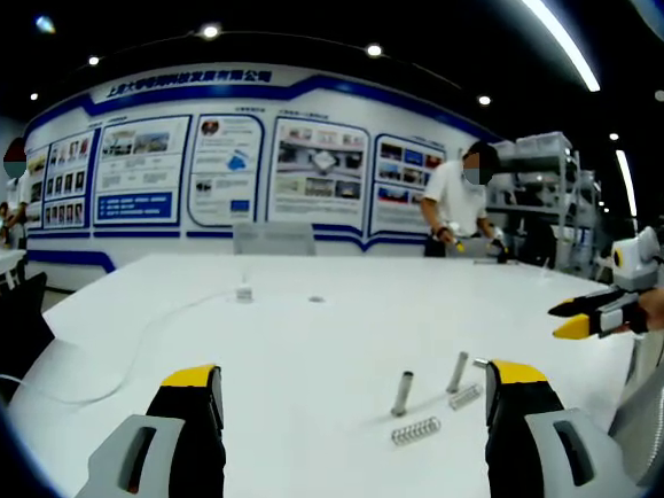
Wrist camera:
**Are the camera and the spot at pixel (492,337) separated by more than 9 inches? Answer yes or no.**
yes

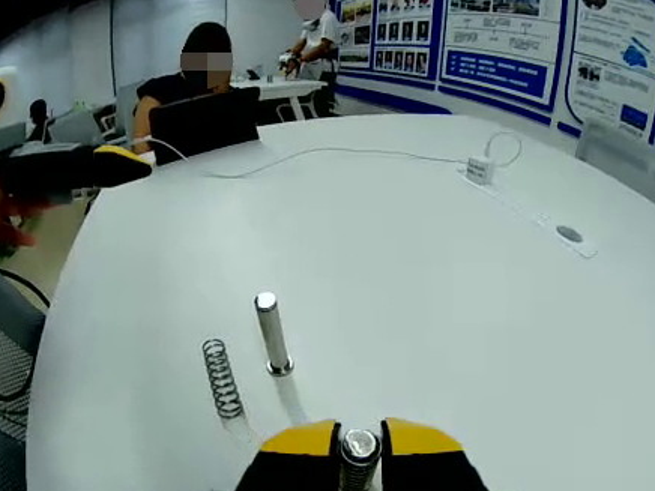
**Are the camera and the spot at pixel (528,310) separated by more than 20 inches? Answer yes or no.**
no

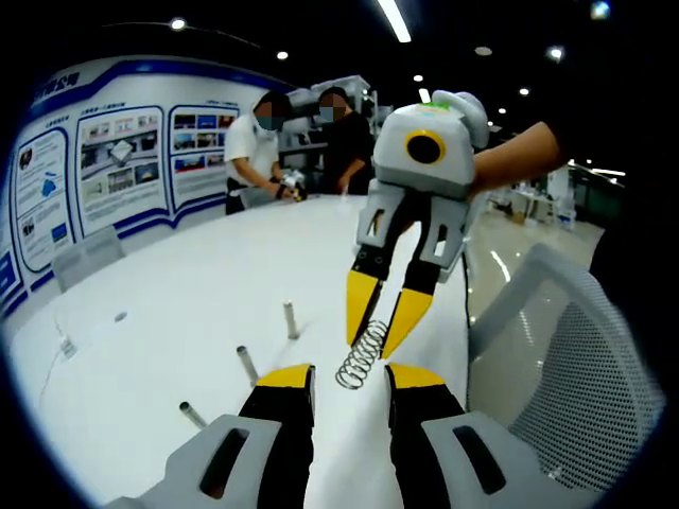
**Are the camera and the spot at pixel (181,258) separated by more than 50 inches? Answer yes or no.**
no

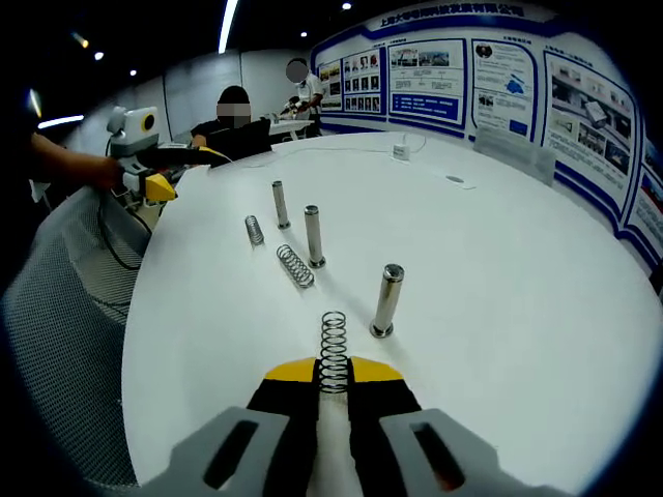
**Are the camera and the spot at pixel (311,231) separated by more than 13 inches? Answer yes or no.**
no

